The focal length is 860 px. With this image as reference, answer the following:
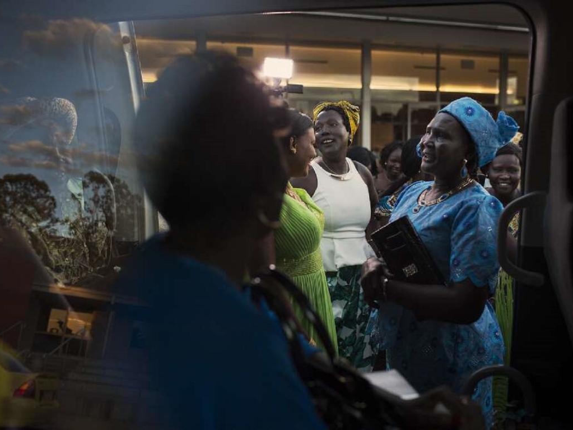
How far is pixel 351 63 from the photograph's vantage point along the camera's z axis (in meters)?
8.01

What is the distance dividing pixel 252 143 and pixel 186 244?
0.55 feet

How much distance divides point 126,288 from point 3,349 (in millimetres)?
572

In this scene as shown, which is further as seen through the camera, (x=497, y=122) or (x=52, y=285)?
(x=497, y=122)

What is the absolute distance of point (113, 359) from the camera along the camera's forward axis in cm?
137

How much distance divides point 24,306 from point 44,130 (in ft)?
1.20

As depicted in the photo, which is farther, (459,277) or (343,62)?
(343,62)

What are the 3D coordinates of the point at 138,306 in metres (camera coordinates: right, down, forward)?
(-0.21, 0.13, 1.19)

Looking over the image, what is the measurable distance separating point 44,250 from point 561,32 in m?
1.10

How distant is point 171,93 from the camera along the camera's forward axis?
122cm

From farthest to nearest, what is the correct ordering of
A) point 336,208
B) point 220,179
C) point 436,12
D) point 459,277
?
1. point 336,208
2. point 459,277
3. point 436,12
4. point 220,179

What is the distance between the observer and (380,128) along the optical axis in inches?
489

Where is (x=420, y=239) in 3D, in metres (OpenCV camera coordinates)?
(0.38, 0.07, 2.45)

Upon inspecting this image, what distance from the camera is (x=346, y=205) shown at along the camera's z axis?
465 cm

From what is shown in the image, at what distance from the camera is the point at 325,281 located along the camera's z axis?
11.6 ft

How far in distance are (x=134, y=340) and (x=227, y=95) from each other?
37 cm

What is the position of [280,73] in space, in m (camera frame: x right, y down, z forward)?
(-0.02, -0.36, 2.16)

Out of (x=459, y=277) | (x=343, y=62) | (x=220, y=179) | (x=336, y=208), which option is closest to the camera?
(x=220, y=179)

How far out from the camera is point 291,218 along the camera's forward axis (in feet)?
10.6

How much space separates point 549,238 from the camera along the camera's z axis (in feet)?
5.45

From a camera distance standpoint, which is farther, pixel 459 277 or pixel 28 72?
pixel 459 277

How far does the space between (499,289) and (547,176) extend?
64cm

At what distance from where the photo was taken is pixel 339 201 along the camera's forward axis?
464cm
